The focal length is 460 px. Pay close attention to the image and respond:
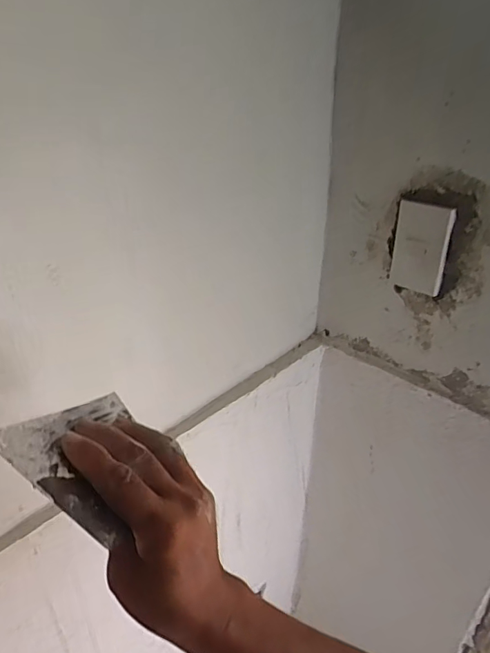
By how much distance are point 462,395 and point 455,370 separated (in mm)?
38

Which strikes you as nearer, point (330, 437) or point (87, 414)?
point (87, 414)

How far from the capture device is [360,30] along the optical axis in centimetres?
57.6

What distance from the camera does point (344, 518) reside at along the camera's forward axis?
0.961 meters

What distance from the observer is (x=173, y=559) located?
275 mm

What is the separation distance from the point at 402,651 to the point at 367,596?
0.443 feet

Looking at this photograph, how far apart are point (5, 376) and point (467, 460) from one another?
2.140 feet

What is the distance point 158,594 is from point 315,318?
579 mm

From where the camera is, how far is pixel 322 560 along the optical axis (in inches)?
41.64

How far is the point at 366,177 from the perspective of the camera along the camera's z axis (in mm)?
646

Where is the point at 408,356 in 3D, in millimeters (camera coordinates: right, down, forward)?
(253, 46, 714)

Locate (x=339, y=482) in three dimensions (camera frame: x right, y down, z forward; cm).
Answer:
(19.0, 31.5, 92.9)

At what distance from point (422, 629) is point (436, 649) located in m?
0.043

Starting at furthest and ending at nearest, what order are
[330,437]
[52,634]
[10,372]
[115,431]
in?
[330,437] → [52,634] → [10,372] → [115,431]

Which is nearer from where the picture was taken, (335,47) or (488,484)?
(335,47)

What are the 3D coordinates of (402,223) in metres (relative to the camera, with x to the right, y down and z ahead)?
(0.213, -0.139, 0.626)

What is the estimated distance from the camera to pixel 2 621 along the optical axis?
500mm

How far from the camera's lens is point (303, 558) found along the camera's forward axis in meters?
1.114

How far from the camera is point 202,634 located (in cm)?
29.0

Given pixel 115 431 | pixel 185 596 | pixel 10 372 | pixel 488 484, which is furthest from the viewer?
pixel 488 484

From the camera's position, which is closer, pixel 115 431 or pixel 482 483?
pixel 115 431

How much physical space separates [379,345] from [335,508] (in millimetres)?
417

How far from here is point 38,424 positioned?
29.1 centimetres
